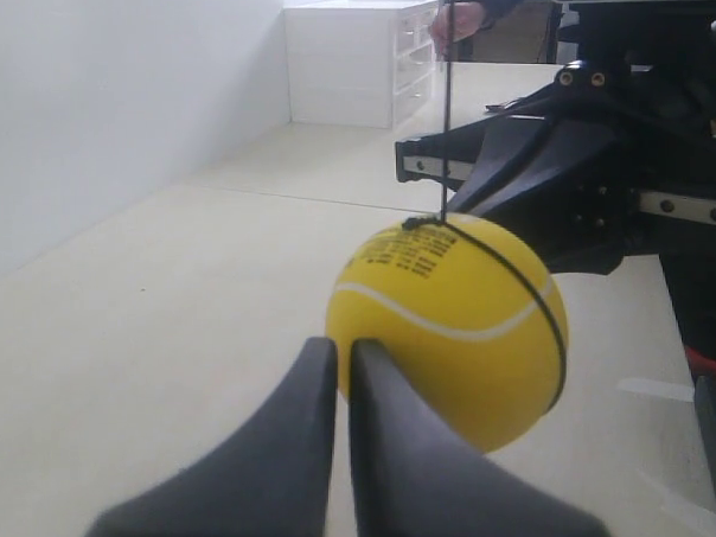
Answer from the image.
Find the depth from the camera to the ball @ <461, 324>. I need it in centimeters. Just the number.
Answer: 13.1
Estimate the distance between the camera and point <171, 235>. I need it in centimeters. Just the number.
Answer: 74.2
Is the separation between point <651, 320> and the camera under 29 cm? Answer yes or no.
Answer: No
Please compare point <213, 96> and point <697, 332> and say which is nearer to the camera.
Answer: point <697, 332>
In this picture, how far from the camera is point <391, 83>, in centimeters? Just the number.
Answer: 107.3
